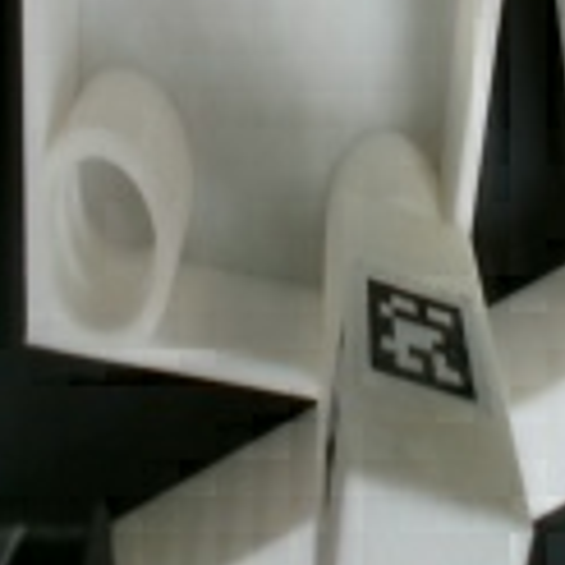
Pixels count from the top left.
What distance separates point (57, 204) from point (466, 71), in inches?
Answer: 3.8 inches
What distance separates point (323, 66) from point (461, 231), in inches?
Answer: 1.7 inches
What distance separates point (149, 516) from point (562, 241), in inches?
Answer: 5.0 inches
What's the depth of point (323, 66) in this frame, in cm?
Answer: 18.6 centimetres
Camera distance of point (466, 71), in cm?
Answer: 16.5 centimetres
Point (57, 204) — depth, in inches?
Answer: 7.0 inches
